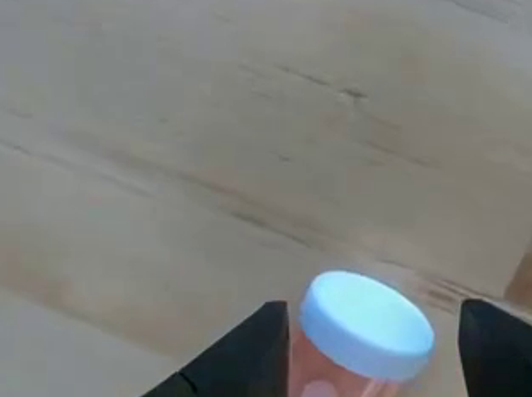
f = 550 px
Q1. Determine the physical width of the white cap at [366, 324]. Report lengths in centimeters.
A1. 2.0 centimeters

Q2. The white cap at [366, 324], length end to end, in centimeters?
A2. 2.8 centimeters

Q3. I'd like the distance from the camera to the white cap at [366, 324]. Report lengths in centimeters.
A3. 11.0 centimeters

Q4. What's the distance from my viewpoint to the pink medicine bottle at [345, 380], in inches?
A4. 4.7 inches

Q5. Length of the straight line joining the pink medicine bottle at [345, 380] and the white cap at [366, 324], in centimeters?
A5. 1.7 centimeters

